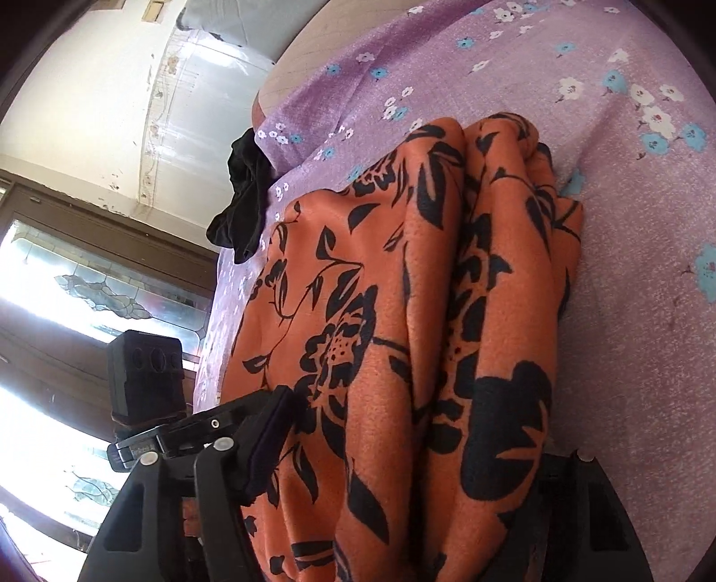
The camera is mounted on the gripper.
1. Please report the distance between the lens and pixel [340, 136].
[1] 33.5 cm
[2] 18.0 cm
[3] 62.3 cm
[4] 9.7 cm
[1] 33.5 cm
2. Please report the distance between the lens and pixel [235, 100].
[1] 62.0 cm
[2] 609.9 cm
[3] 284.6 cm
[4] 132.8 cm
[4] 132.8 cm
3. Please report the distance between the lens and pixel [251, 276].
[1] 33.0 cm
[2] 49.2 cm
[2] 49.2 cm
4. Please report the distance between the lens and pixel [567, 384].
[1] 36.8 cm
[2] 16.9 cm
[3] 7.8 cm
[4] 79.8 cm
[3] 7.8 cm
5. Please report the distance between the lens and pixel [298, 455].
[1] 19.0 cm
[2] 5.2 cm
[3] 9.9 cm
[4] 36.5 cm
[3] 9.9 cm
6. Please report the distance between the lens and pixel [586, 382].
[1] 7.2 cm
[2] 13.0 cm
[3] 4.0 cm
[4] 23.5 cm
[1] 7.2 cm
